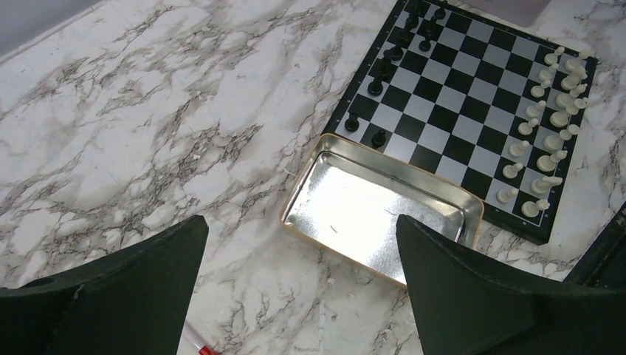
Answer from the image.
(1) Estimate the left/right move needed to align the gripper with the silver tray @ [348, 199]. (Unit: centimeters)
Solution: Right: 4.7 centimeters.
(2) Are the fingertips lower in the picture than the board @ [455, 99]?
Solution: Yes.
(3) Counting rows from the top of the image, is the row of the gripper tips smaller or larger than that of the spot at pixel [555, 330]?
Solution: Smaller.
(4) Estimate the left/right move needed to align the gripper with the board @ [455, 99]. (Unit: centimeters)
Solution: Right: 18.8 centimeters.
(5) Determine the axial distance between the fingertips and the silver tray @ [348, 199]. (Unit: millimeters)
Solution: 146 millimeters.
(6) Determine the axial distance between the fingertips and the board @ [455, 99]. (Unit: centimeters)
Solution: 26.0 centimeters.
